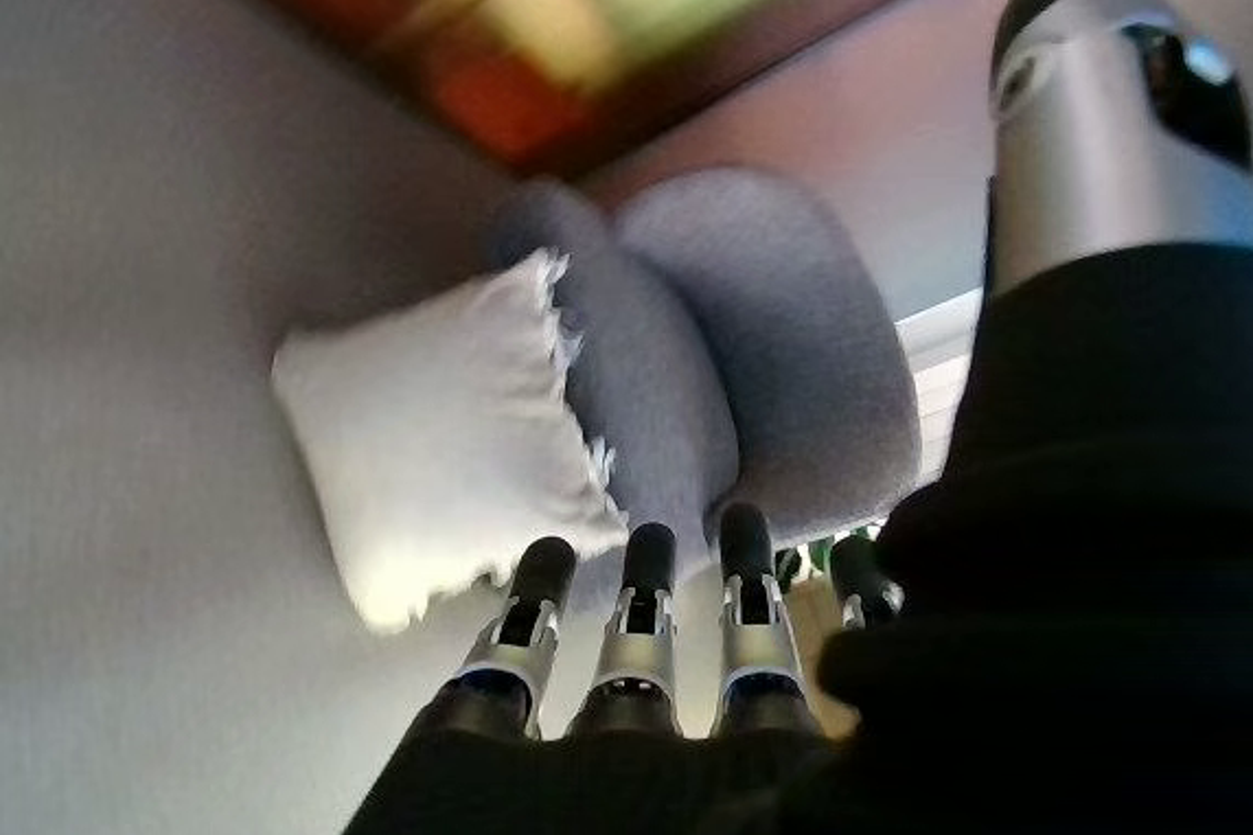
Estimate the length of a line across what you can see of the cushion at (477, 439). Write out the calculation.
Actual span ≈ 34.8 cm
Opposite edges: (315, 493), (571, 408)
Apparent span = sqrt((571 - 315)^2 + (493 - 408)^2) = 270 px
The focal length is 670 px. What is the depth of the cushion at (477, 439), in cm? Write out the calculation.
Distance from the camera = focal length * actual span / apparent span = 670 * 34.8 / 270 = 86.4 cm
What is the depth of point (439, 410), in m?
0.819
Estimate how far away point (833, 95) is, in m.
1.654
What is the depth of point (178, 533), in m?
0.746
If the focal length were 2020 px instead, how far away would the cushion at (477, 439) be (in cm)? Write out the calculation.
Distance from the camera = focal length * actual span / apparent span = 2020 * 34.8 / 270 = 260.4 cm
